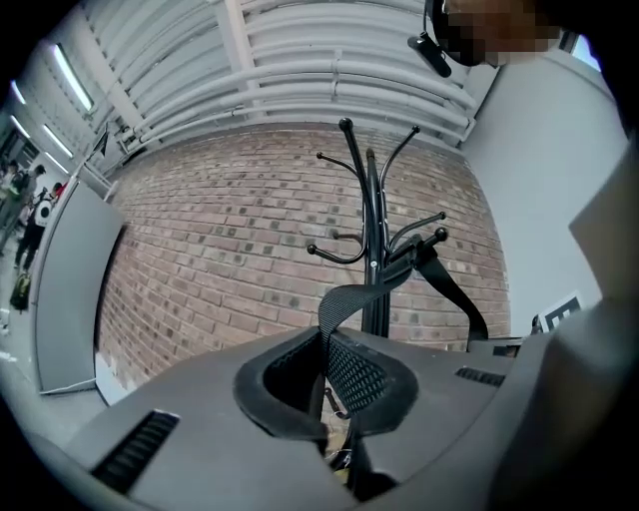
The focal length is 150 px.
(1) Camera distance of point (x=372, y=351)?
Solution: ~2.7 in.
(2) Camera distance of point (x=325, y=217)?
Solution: ~25.1 in.
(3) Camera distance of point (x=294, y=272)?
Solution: ~21.8 in.
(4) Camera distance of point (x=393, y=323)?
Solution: ~18.9 in.
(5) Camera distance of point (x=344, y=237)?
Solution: ~23.7 in.
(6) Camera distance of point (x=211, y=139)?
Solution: ~38.7 in.
